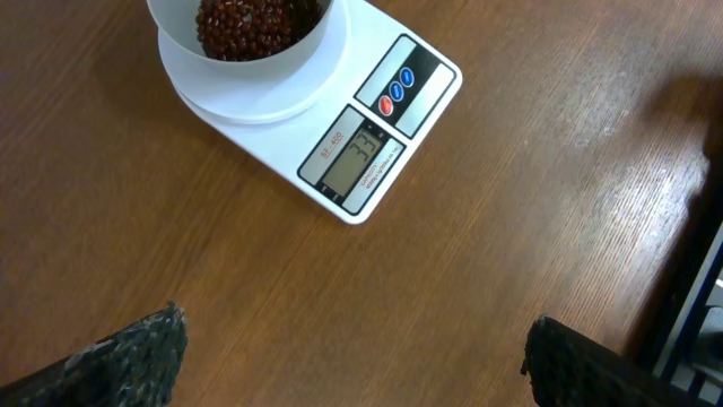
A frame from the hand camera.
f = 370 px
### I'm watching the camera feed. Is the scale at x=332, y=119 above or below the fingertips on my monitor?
above

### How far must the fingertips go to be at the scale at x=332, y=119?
21.0 cm

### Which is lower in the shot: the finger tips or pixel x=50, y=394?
pixel x=50, y=394

